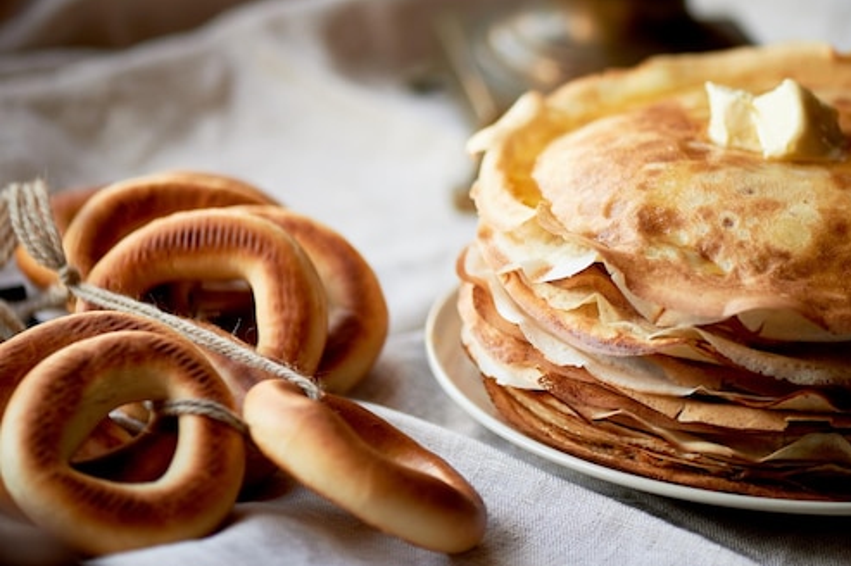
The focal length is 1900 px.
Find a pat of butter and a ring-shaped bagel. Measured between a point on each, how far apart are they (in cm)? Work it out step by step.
Pat of butter: at (774, 121), depth ~ 58.3 cm
Ring-shaped bagel: at (226, 263), depth ~ 58.0 cm
Difference in the image plane ~ 17.3 cm
Depth difference = 58.3 - 58.0 = 0.3 cm
Distance = sqrt(difference in the image plane**2 + depth difference**2) = sqrt(17.3**2 + 0.3**2) = 17.3 cm
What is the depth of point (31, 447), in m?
0.483
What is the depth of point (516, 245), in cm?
55.6
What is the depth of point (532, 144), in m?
0.627
